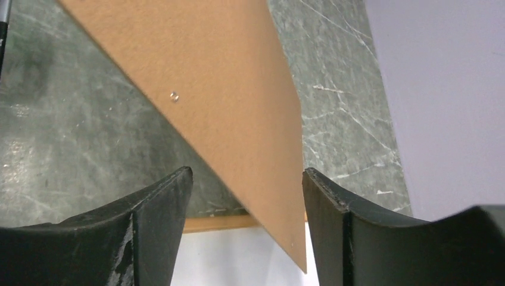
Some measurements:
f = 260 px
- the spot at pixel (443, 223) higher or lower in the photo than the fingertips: lower
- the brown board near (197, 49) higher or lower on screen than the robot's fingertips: higher
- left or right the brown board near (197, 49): left
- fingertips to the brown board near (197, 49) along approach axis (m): 0.048
